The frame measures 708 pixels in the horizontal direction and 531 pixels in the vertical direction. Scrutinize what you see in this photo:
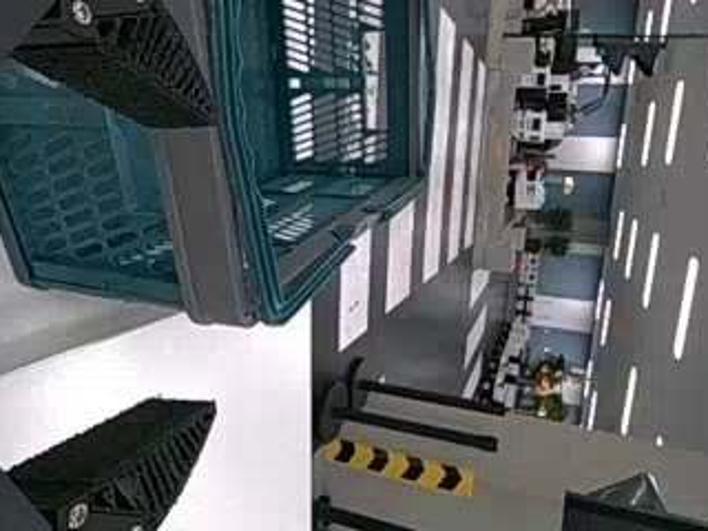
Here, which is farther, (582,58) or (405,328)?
(582,58)

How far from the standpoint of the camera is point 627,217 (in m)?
10.482

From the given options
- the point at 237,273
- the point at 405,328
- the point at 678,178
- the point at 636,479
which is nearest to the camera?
the point at 237,273

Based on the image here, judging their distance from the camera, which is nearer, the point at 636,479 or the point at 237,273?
the point at 237,273

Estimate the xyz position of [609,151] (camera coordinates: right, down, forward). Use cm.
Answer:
(688.6, -307.5, 1232.0)

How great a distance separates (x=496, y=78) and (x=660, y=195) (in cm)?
356.3

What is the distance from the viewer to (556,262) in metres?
13.456

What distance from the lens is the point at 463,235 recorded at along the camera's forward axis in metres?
5.723

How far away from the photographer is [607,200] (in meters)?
12.525

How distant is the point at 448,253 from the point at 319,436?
2899mm

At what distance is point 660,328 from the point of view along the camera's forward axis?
6.497 m

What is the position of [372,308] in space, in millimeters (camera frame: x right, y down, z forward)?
(127, 274, 3058)

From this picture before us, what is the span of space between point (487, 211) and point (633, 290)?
4207 millimetres

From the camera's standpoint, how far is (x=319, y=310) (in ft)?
7.784

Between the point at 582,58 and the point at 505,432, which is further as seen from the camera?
the point at 582,58

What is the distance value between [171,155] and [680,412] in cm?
651.0

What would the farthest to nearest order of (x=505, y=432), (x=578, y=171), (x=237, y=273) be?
(x=578, y=171)
(x=505, y=432)
(x=237, y=273)

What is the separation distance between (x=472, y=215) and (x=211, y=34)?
20.227 feet

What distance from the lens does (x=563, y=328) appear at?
1351.4 cm

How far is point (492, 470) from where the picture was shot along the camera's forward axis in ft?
7.864

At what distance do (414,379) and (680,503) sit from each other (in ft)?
7.852

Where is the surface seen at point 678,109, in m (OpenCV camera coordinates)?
(5.010, -2.418, 6.954)

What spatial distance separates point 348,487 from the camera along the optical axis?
260.5 centimetres
